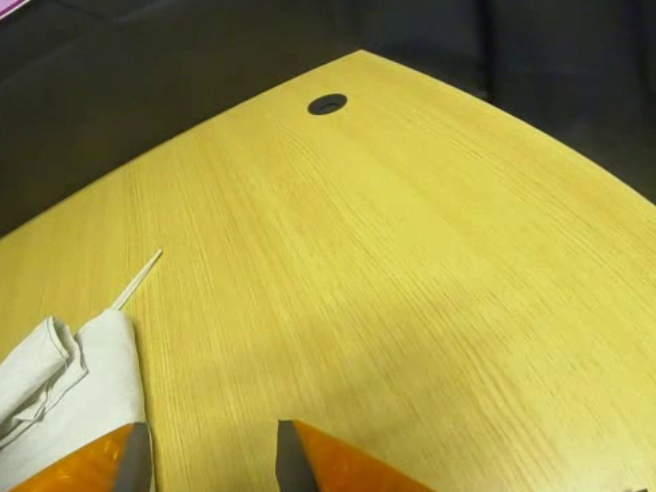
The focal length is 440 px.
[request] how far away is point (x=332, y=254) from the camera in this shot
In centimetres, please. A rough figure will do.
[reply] 37 centimetres
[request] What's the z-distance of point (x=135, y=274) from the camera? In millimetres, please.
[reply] 428 millimetres
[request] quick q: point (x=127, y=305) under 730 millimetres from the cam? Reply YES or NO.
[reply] YES
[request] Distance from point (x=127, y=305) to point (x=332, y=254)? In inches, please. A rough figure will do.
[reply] 9 inches
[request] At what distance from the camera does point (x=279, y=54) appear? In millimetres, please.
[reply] 621 millimetres
